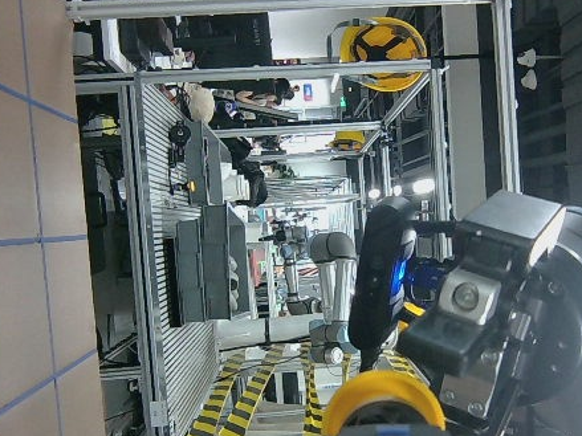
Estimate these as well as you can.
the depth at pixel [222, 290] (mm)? 2091 mm.
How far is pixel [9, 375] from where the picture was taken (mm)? 942 mm.
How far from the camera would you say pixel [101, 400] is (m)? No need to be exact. 1.34 m.
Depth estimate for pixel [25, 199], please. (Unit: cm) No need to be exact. 105 cm.
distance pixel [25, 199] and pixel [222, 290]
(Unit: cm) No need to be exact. 109 cm.
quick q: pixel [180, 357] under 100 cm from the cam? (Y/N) N.
